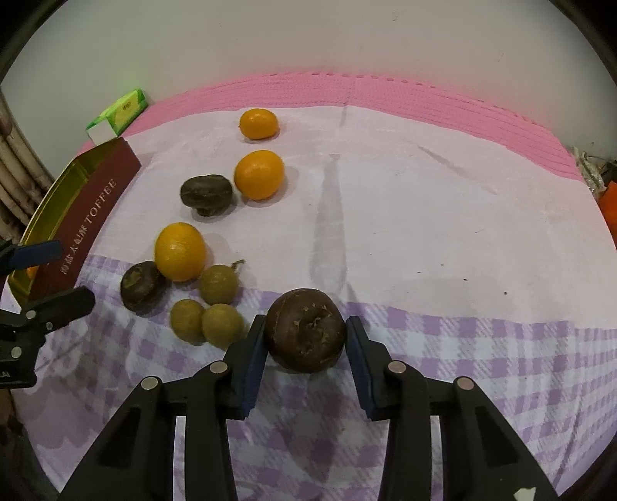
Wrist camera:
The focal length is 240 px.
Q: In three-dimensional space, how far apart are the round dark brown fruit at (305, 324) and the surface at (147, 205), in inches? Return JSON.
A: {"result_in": 7.9}
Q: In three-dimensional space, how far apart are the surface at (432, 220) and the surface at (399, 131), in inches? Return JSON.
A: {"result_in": 4.9}
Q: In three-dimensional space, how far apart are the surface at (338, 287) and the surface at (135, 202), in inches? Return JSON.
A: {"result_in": 8.8}
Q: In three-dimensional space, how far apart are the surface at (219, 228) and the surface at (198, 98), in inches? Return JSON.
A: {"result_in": 13.3}
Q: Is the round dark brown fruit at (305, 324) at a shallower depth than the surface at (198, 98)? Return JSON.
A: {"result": true}
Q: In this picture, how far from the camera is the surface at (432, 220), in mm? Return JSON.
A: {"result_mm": 158}
